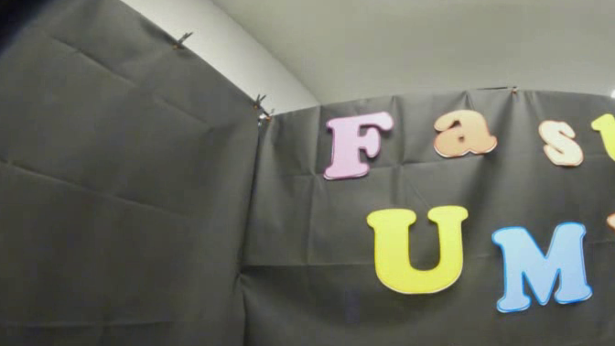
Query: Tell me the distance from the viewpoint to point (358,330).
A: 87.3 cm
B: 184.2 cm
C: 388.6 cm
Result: A
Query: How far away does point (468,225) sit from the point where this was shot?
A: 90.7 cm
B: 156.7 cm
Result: A
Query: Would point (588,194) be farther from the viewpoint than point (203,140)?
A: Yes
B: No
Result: B
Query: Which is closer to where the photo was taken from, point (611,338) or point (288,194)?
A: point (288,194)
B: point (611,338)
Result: B
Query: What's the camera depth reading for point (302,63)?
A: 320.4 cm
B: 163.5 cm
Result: A
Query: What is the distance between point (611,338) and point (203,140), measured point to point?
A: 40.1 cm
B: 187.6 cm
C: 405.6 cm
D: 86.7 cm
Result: B
